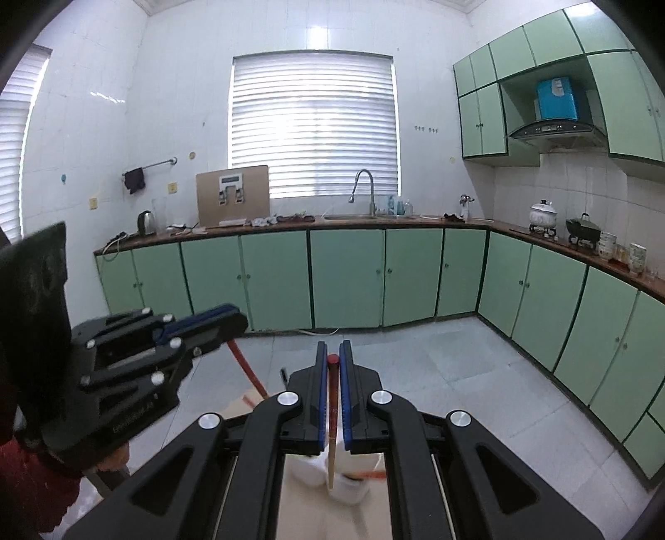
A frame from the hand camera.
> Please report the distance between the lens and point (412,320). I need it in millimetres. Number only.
1941
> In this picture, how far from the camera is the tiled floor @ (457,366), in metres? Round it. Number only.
1.38
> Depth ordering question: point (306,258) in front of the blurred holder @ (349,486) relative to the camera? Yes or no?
No
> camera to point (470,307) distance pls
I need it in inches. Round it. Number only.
75
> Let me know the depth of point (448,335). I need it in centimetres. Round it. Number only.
172
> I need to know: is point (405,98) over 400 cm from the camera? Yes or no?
No
